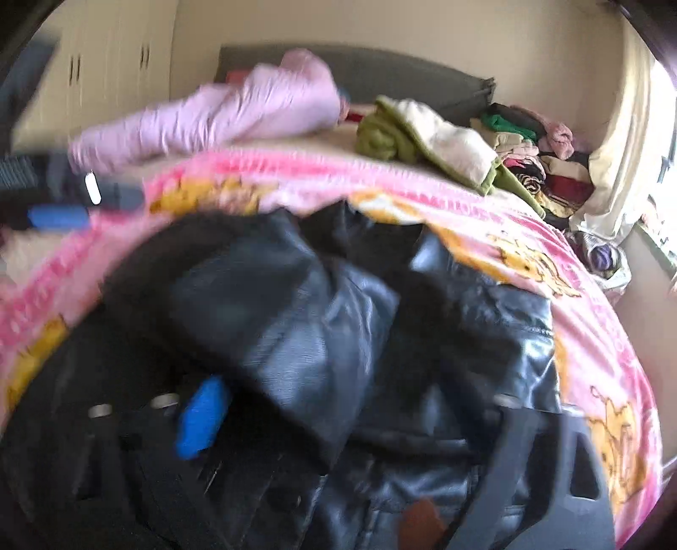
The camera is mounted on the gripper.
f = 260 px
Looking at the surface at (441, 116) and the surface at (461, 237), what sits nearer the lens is the surface at (461, 237).
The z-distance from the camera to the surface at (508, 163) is 115 cm.
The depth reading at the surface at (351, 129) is 118 cm.
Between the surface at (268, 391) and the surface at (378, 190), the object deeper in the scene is the surface at (378, 190).
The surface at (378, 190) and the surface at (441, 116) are 152 cm apart.
